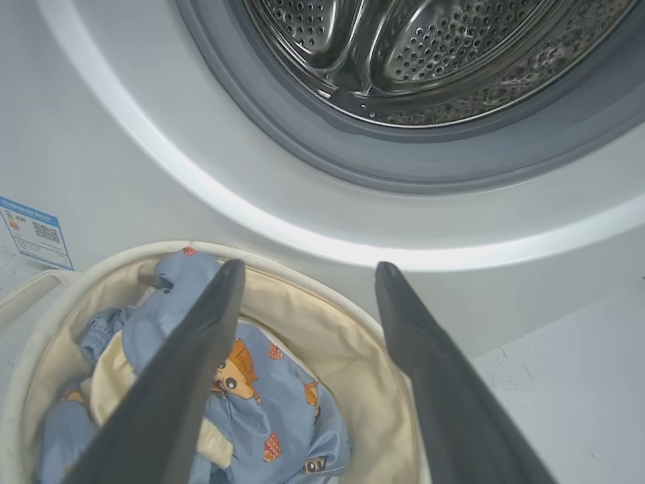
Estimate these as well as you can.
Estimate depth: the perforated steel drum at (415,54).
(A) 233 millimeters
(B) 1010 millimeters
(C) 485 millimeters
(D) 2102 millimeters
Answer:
(C) 485 millimeters
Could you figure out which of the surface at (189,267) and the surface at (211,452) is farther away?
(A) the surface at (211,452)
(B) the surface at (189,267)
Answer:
(B) the surface at (189,267)
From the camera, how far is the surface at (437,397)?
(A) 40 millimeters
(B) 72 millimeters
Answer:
(B) 72 millimeters
